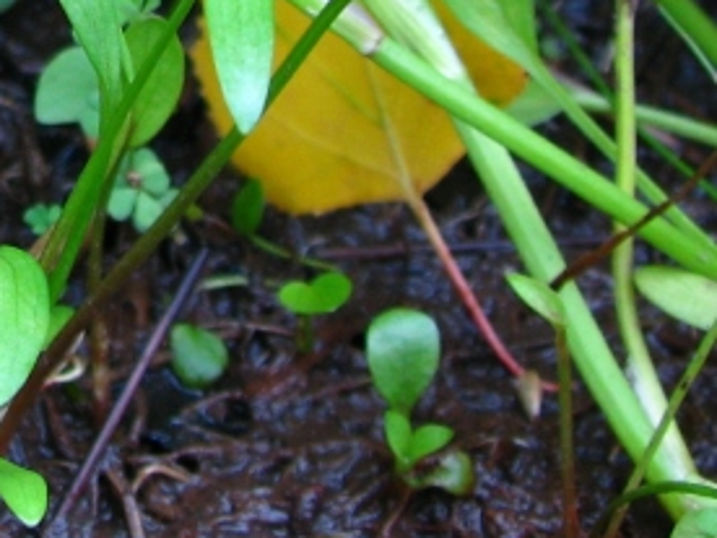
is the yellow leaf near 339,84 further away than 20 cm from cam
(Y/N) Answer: Y
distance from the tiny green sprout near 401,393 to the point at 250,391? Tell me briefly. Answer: About 2.6 cm apart.
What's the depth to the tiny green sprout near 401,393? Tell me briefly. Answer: 27.0 cm.
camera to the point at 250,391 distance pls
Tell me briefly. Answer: I'd say 28.9 cm.
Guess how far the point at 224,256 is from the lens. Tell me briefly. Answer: Maybe 30.3 cm.
